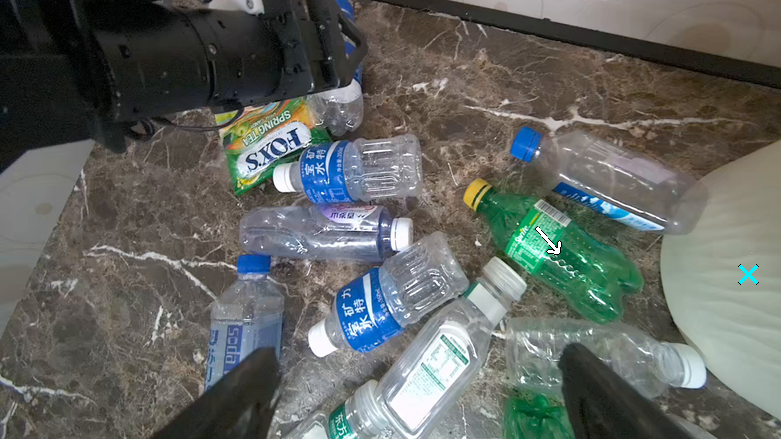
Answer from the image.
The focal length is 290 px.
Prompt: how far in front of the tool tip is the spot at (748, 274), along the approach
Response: Around 8.2 centimeters to go.

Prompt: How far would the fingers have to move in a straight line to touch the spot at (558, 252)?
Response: Estimated at 19.3 centimeters.

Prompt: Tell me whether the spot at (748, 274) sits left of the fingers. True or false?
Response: False.

